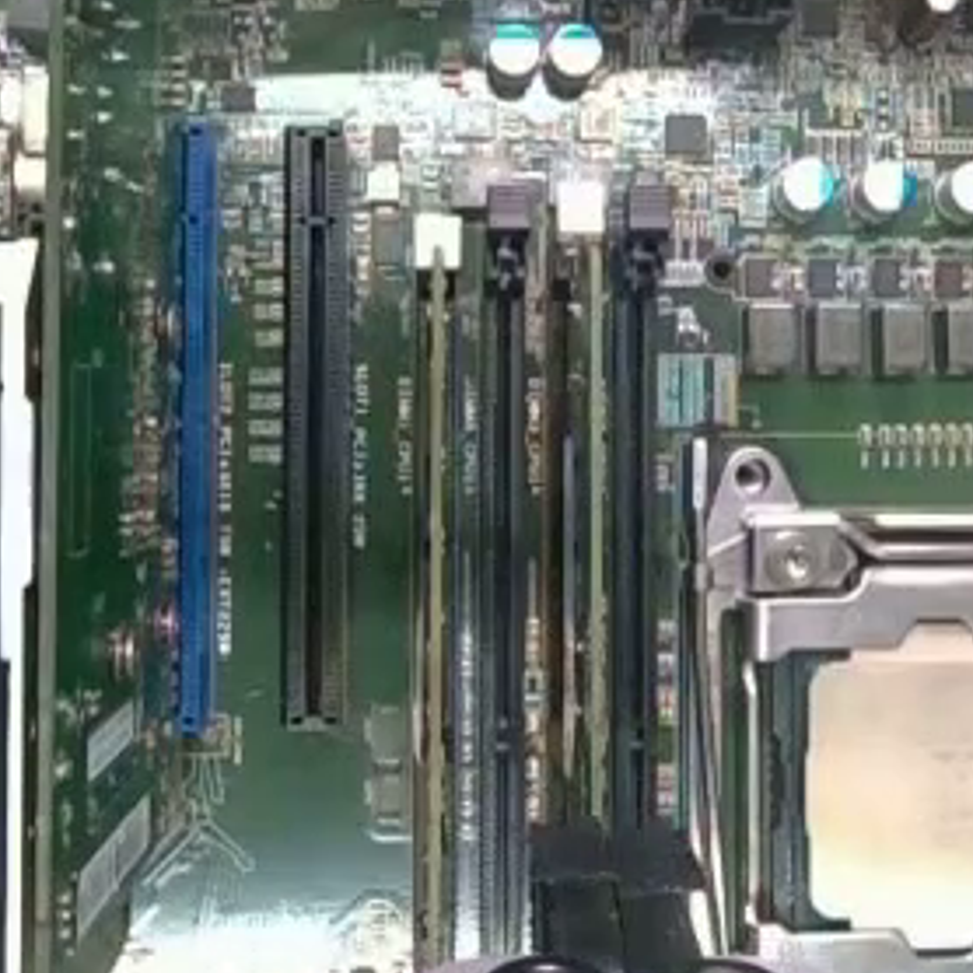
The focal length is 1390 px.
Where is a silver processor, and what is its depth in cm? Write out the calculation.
Pixel: (936, 792)
Endpoints: (946, 628), (946, 946)
Size in pixels = 946 − 628 = 318 px
Actual size ≈ 4.8 cm
Depth = focal length × actual size / size in pixels = 1390 × 4.8 / 318 = 21.0 cm
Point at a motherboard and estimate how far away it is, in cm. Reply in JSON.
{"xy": [285, 26], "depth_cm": 21.7}
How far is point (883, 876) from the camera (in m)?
0.209
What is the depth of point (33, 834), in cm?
14.3
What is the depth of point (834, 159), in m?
0.220
